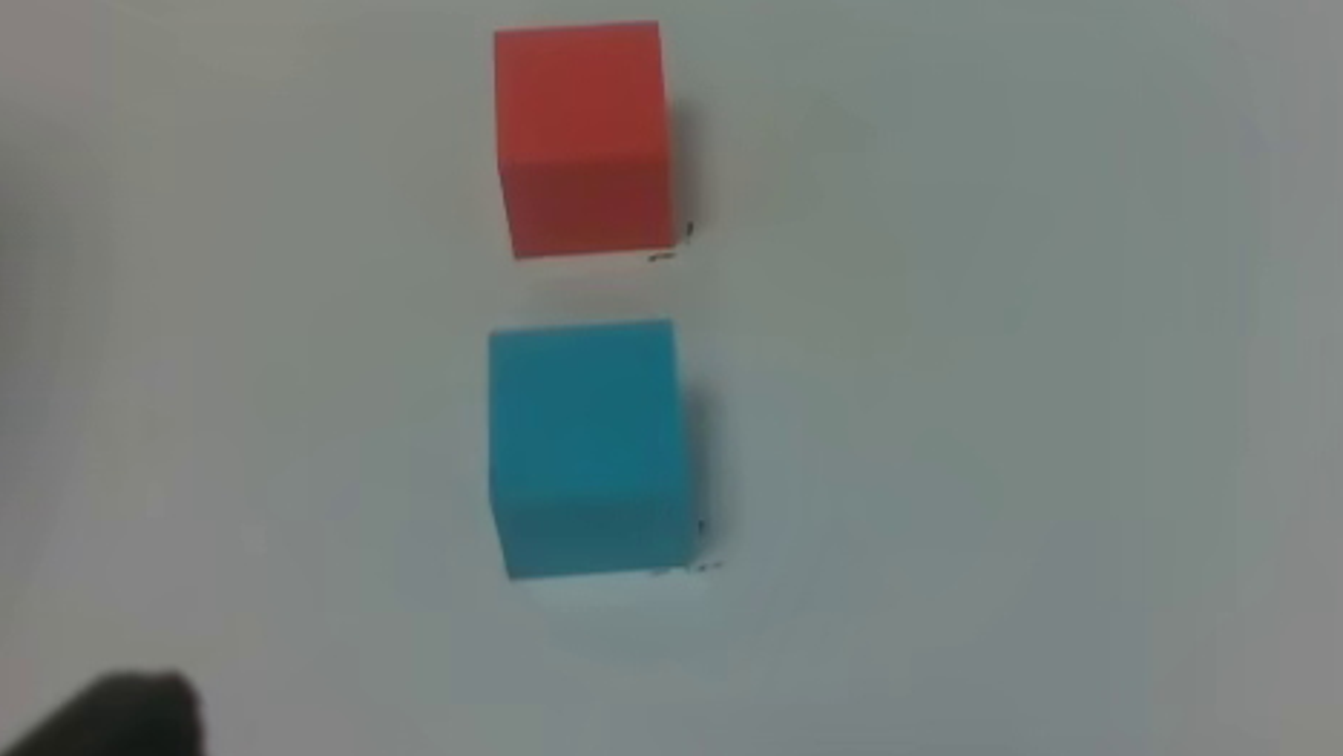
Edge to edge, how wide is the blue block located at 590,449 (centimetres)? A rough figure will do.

4 cm

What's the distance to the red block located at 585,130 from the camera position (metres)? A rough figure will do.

0.40 m

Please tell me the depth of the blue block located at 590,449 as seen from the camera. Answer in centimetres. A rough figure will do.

36 cm

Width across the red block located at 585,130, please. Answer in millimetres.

40 mm

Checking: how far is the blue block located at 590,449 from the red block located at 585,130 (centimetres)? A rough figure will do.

8 cm

